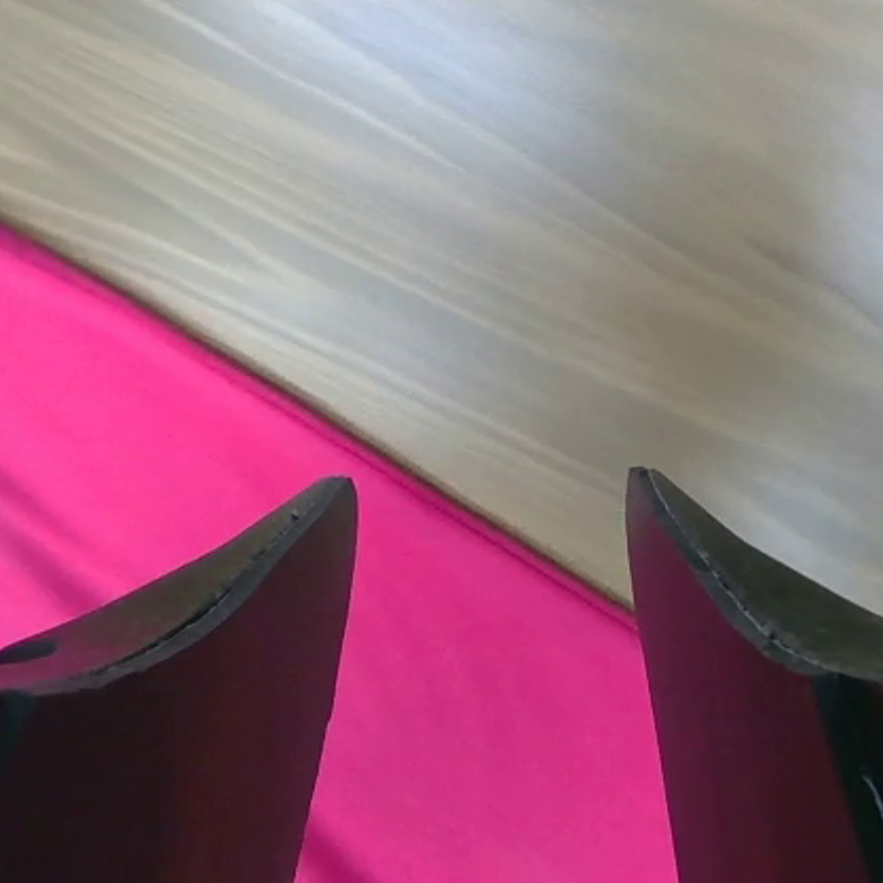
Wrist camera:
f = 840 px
Approach-axis distance from fingertips to the pink cloth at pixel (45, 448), please. 7.6 centimeters along the approach axis.
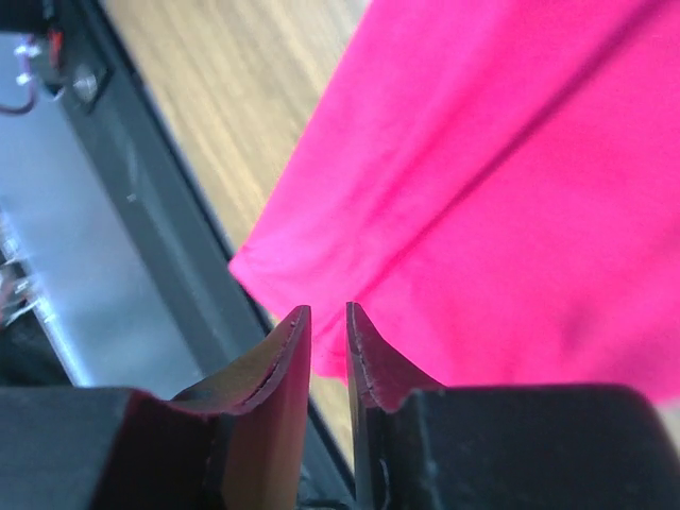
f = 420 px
Approach-axis distance from fingertips to the pink cloth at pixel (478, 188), please. 7.7 centimeters along the approach axis.
